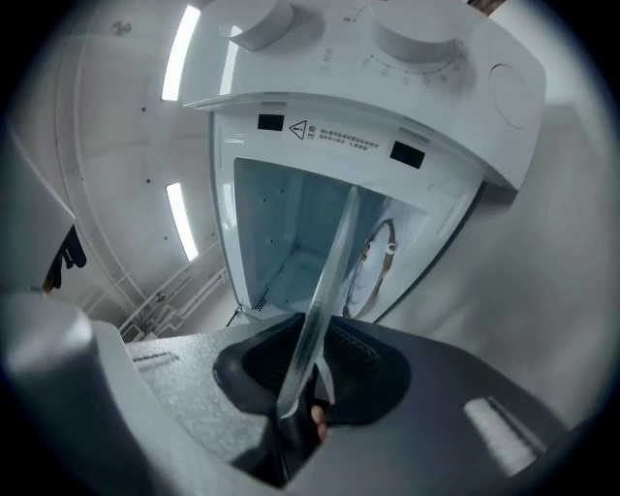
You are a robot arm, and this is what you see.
**Is the camera more than 500cm away from pixel x=221, y=302? Return a boolean.**
false

**How much distance separates the camera from pixel x=220, y=286 (centimetres)? Roughly is fine.**
273

**Estimate the camera's range to pixel x=196, y=195. (in centimetres) Roughly is fine.**
220

